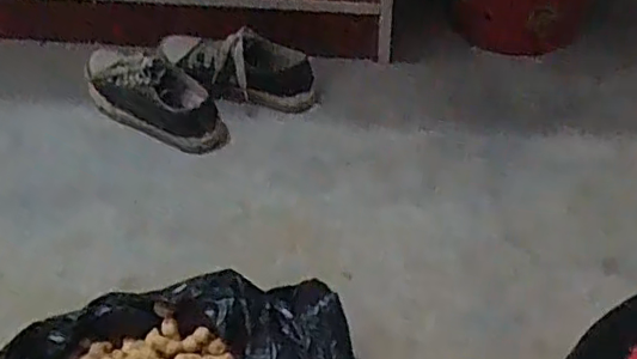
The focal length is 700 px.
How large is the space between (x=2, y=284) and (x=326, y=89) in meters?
0.445

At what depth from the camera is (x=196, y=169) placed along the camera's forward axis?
837 mm

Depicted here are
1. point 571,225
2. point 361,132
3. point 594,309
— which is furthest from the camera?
point 361,132

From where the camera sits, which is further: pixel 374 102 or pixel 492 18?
pixel 492 18

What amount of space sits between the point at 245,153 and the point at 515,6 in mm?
455

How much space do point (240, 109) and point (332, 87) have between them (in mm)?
126

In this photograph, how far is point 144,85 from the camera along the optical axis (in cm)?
86.9

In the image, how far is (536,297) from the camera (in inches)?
27.83

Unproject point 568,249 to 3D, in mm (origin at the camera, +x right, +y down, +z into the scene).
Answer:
(271, 76, 744)

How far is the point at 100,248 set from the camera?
2.508ft

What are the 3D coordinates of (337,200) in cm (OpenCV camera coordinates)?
(2.2, 2.4, 79.4)

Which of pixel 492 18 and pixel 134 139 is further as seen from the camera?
pixel 492 18

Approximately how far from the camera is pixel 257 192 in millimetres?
804

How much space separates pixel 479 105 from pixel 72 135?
1.697 ft

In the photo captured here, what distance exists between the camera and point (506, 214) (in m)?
0.778

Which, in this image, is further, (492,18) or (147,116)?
(492,18)

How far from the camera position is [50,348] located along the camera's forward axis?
63.9 centimetres

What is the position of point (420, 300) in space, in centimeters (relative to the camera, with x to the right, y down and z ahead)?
(10.4, 12.5, 71.2)

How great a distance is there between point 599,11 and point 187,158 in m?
0.615

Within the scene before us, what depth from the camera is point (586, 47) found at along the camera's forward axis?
99.0 centimetres

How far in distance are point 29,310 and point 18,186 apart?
0.604ft

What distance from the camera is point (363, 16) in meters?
0.923

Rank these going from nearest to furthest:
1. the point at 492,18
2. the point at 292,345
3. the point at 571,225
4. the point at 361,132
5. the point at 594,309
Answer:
the point at 292,345 < the point at 594,309 < the point at 571,225 < the point at 361,132 < the point at 492,18
